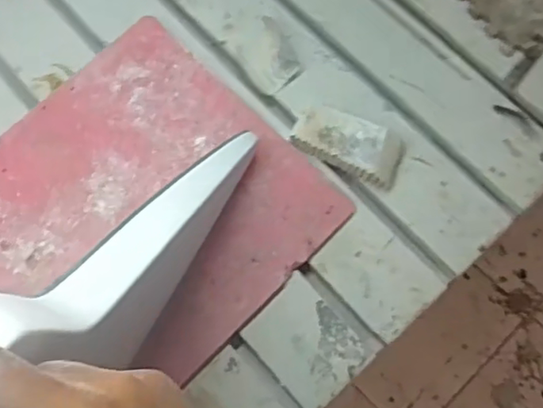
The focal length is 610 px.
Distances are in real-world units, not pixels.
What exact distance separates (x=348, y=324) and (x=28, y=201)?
1.187ft

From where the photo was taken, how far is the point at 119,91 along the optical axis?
0.680 meters

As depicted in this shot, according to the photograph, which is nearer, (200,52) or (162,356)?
(162,356)

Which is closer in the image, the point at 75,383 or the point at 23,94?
the point at 75,383

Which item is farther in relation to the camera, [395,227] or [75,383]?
[395,227]

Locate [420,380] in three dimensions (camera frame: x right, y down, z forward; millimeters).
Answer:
(326, 390, 1419)

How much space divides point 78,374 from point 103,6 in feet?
1.899

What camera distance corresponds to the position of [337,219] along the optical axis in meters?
0.659

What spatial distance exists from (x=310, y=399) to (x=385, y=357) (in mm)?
847

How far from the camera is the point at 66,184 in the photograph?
64.6 centimetres

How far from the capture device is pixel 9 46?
69.1 cm

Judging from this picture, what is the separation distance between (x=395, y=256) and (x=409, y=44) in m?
0.250

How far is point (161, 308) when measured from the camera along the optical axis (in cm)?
60.5

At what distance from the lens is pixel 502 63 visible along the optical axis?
0.730 meters

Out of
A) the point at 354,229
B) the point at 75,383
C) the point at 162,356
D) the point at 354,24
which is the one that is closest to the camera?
the point at 75,383

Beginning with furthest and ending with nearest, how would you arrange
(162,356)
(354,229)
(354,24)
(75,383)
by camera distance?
(354,24), (354,229), (162,356), (75,383)

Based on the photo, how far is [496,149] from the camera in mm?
699

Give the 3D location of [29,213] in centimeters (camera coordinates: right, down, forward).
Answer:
(-26.1, 1.1, 63.7)

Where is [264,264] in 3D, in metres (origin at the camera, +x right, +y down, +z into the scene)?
(-0.009, 0.062, 0.633)

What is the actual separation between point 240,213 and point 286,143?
0.095m

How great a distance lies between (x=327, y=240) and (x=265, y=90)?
7.42 inches

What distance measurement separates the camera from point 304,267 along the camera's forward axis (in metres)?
0.649

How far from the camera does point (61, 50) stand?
27.46 inches
